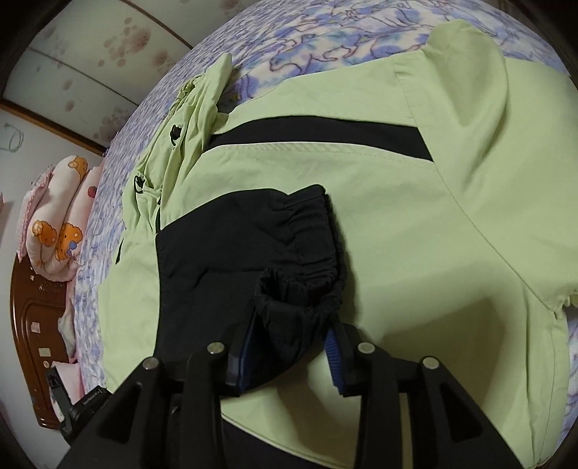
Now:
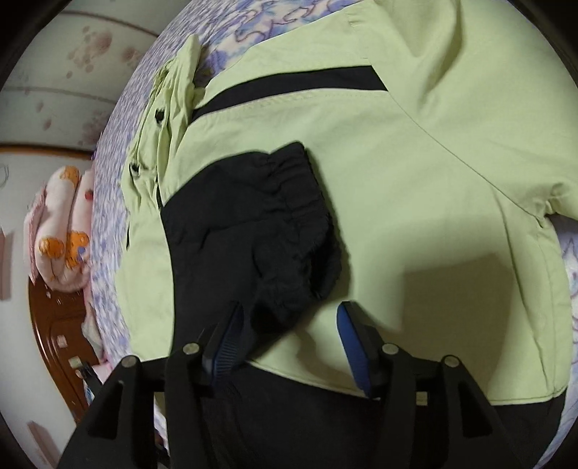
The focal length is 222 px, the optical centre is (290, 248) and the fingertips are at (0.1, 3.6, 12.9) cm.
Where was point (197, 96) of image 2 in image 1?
[218, 121]
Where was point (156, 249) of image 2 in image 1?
[146, 274]
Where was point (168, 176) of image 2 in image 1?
[172, 202]
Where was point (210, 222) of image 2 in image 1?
[210, 261]
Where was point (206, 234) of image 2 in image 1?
[203, 274]
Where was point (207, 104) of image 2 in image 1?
[228, 133]
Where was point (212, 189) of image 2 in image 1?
[219, 226]
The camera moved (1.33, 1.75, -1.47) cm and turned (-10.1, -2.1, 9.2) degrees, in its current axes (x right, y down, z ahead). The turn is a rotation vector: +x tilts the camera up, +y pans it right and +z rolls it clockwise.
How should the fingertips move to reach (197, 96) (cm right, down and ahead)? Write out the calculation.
Same point in image 1: (218, 121)
Lens distortion: too large to triangulate
Depth ~ 19.3 cm
Right of the camera ~ -10.6 cm
Down from the camera ~ -17.4 cm
Offset = (right, down, depth) - fingertips = (-10.6, -17.4, 19.3) - (0.1, 3.6, 12.9) = (-10.7, -21.0, 6.4) cm
Between the fingers? no
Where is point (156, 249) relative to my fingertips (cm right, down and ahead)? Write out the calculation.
Same point in image 1: (146, 274)
Lens distortion: too large to triangulate
Depth ~ 24.6 cm
Right of the camera ~ -17.0 cm
Down from the camera ~ 0.1 cm
Offset = (right, down, depth) - fingertips = (-17.0, 0.1, 24.6) - (0.1, 3.6, 12.9) = (-17.1, -3.5, 11.7) cm
Between the fingers? no
